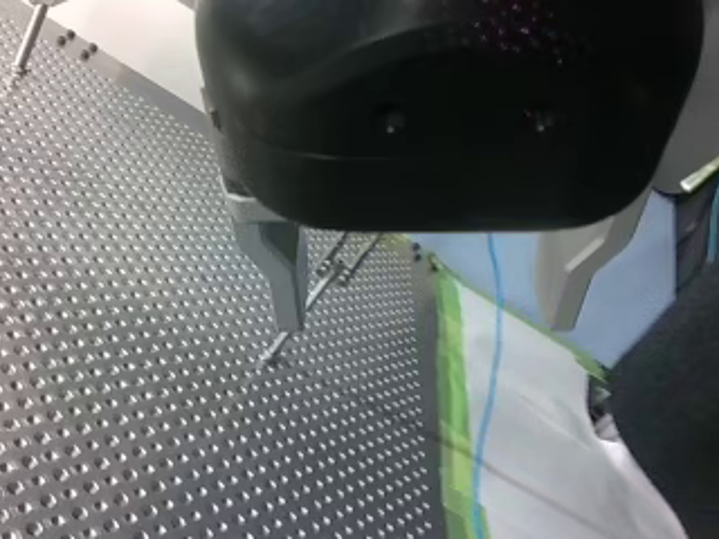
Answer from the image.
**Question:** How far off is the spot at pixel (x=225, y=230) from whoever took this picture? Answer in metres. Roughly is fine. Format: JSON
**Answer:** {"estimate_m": 0.74}

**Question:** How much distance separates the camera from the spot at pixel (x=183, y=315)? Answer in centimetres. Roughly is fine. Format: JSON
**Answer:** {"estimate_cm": 60}

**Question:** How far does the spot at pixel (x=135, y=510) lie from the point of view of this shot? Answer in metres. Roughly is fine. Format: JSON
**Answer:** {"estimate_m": 0.44}

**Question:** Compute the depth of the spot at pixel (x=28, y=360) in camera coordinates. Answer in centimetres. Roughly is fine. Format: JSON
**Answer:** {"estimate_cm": 47}

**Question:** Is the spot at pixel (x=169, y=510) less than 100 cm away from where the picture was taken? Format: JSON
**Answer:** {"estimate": true}

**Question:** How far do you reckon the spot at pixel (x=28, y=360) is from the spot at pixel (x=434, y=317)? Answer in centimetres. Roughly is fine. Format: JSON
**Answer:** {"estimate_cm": 52}

